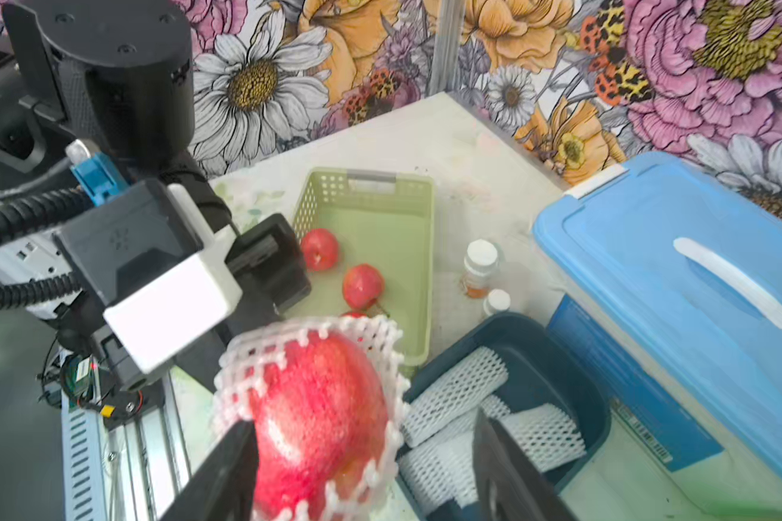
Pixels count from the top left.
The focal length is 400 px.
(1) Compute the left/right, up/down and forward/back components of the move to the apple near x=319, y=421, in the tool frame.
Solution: left by 0.6 inches, down by 1.2 inches and forward by 1.1 inches
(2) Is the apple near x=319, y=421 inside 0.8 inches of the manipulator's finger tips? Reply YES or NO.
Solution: NO
